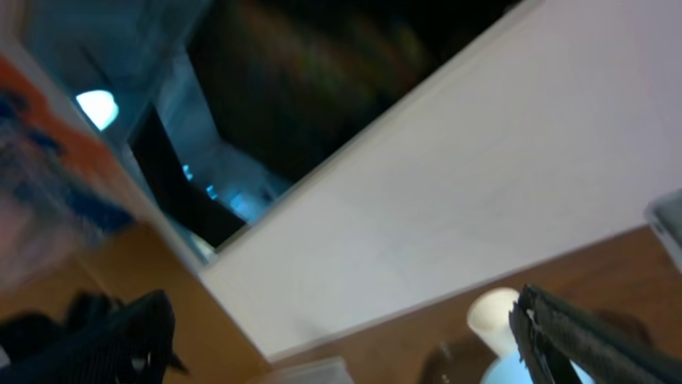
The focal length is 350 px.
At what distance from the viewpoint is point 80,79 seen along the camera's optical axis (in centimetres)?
102.9

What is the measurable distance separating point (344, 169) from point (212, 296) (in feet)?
2.294

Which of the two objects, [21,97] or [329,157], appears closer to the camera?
[329,157]

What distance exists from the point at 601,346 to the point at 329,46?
25.84 inches

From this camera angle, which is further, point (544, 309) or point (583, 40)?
point (583, 40)

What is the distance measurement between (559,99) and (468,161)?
16.0 centimetres

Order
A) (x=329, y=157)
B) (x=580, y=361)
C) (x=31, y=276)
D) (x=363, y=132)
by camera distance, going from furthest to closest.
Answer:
(x=31, y=276) → (x=329, y=157) → (x=363, y=132) → (x=580, y=361)

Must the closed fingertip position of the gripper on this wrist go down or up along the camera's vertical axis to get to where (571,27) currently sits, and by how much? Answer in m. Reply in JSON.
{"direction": "up", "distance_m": 0.257}

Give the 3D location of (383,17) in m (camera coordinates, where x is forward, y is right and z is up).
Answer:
(0.579, 0.076, 0.291)

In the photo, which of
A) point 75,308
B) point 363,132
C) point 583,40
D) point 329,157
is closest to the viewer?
point 583,40

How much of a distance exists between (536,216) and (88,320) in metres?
0.722

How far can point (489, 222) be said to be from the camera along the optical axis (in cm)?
61.9

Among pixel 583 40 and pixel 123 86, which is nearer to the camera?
pixel 583 40

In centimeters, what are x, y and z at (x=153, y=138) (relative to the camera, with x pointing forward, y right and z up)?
(100.4, -53.7, 15.3)

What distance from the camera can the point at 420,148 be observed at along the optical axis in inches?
24.58

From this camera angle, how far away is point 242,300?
1.067 metres

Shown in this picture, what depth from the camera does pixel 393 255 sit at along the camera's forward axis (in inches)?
29.26

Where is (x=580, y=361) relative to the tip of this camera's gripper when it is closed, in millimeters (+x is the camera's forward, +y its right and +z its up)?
(-25, 50, 0)

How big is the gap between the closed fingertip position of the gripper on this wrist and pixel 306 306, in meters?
0.897

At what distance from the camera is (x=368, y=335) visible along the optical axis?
0.801 m

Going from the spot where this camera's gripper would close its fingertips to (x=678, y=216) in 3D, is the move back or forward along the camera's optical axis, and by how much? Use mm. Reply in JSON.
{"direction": "forward", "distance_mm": 289}

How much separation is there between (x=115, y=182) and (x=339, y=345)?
0.846m

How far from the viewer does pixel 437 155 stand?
2.016ft

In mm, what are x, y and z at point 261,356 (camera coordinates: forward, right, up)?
(1124, -249, -542)

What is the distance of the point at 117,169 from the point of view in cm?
110.8

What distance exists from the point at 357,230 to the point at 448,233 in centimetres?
19.5

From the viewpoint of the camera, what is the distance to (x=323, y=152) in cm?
75.8
